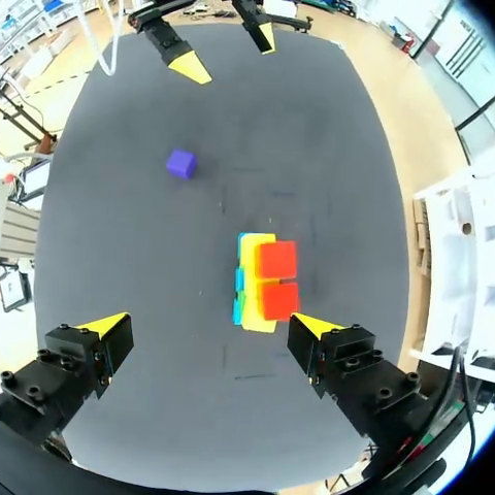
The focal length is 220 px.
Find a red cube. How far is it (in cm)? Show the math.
Location: (276, 257)
Edges: (277, 241), (277, 277)
Size in the image = 277 - 241 = 36 px
Real size: about 2.9 cm
Distance = focal length * real size / size in the image = 220 * 2.9 / 36 = 17.7 cm
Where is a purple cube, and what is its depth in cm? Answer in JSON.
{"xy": [180, 165], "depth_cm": 27.7}
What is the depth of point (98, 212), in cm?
29.9
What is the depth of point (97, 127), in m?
0.323
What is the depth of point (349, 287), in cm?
28.4
